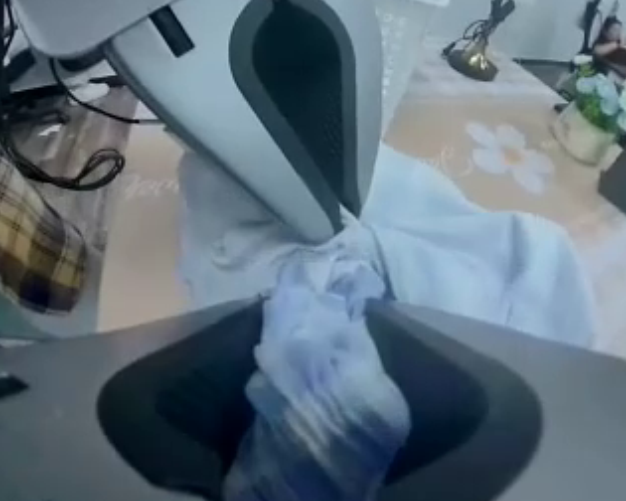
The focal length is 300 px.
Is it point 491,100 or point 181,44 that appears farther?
point 491,100

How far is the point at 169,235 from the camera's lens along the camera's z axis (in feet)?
0.969

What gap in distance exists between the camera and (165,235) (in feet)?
0.965

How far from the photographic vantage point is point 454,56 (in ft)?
1.828

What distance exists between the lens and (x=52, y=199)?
3.617 feet

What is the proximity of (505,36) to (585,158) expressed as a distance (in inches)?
103.49

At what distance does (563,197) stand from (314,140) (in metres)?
0.460

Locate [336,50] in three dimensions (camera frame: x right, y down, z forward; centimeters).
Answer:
(0.9, -7.5, 9.6)

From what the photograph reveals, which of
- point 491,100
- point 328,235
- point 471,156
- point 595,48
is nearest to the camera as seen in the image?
point 328,235

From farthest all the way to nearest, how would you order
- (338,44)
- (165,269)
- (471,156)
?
1. (471,156)
2. (165,269)
3. (338,44)

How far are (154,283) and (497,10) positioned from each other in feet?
2.541

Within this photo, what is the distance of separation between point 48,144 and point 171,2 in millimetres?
1824

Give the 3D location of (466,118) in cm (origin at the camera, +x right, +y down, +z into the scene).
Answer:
(27.5, -21.9, 45.5)

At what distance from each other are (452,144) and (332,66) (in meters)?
0.383

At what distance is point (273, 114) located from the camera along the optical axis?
0.095m

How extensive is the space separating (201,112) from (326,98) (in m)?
0.052

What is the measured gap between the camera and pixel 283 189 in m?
0.106

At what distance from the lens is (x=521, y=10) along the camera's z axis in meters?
1.714

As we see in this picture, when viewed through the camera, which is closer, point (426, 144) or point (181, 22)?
point (181, 22)

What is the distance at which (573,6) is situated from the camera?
1.736 metres

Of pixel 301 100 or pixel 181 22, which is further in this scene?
pixel 301 100

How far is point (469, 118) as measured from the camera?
0.456 metres

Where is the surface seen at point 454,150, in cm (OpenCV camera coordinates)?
(21.4, -14.0, 40.5)
